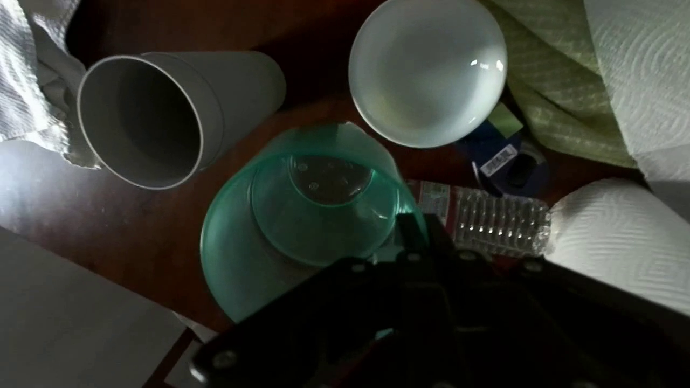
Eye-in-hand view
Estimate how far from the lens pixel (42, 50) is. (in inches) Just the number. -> 17.6
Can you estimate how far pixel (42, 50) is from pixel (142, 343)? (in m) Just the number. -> 1.177
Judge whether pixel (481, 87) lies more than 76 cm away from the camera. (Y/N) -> N
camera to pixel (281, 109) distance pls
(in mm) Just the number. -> 449
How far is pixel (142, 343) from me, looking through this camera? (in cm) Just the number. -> 134.9
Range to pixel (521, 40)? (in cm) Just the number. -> 34.6
